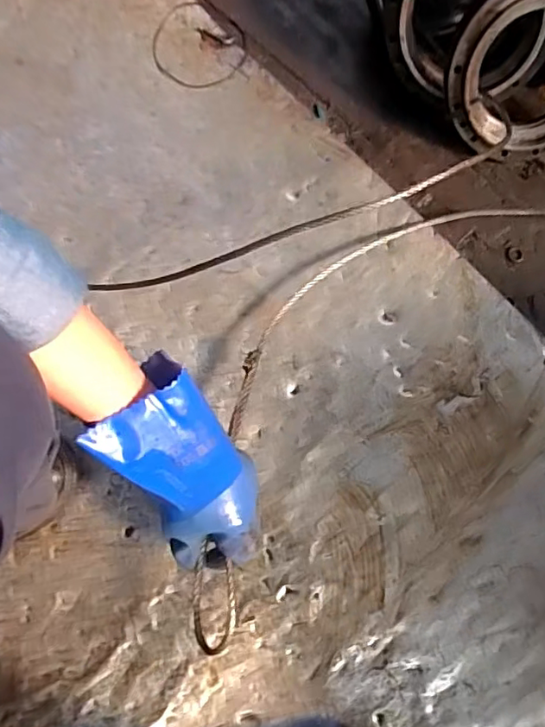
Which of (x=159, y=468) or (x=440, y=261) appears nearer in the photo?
(x=159, y=468)

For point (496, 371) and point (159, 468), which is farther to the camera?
point (496, 371)

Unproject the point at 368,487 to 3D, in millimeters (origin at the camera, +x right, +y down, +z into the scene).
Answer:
(107, 137, 569)

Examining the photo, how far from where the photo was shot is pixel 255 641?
0.536 metres

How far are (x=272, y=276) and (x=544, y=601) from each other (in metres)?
0.464

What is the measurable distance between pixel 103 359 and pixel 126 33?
0.547 meters

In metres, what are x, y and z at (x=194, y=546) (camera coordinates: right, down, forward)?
(-0.064, 0.167, 0.489)

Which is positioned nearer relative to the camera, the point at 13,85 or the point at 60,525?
the point at 60,525

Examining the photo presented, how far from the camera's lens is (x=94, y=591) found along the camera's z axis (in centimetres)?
58.1

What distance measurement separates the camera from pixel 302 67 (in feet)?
2.443

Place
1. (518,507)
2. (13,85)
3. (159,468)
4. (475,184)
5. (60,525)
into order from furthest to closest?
(13,85), (475,184), (60,525), (518,507), (159,468)

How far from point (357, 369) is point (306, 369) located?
57 millimetres

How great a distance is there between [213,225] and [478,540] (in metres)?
0.474

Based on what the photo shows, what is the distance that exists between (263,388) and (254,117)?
1.127 ft

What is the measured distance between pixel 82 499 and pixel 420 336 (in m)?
0.408

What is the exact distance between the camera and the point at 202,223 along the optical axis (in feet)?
2.296

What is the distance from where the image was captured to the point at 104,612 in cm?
57.0

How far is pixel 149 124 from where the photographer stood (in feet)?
2.445

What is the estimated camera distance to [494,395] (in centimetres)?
57.7

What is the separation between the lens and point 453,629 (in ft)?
1.686

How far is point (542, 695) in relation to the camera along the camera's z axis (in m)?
0.477

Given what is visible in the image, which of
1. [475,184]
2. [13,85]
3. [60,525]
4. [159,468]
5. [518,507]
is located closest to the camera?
[159,468]

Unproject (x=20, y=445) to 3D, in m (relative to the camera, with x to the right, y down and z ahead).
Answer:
(-0.123, 0.045, 0.299)
